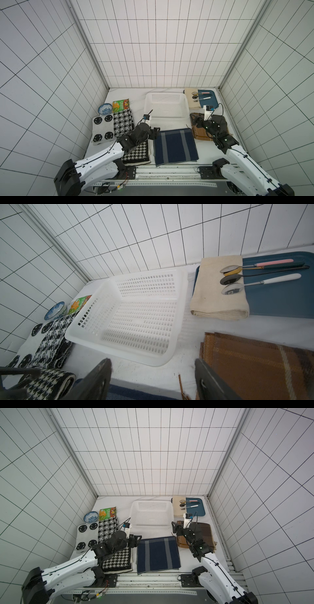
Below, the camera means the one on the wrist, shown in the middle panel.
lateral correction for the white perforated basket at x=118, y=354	left
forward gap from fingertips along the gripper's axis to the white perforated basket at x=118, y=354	10 cm
